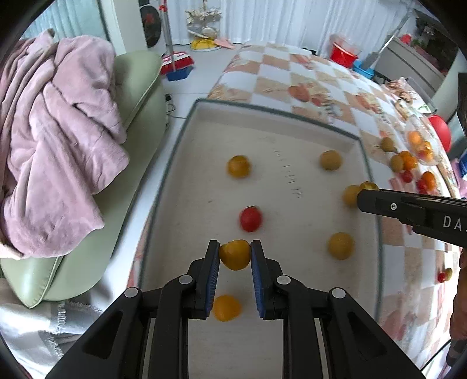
Estimate the red cherry tomato located at x=250, y=216's real width, not how big it looks in the image. Roughly is fine.
Just about 2 centimeters.
The yellow fruit located at x=235, y=253 or the red cherry tomato located at x=250, y=216: which one is nearer the camera?
The yellow fruit sits closer.
How distant is the yellow fruit located at x=235, y=253 from the red cherry tomato located at x=250, y=216? Roughly is fine.
About 4 centimeters apart.
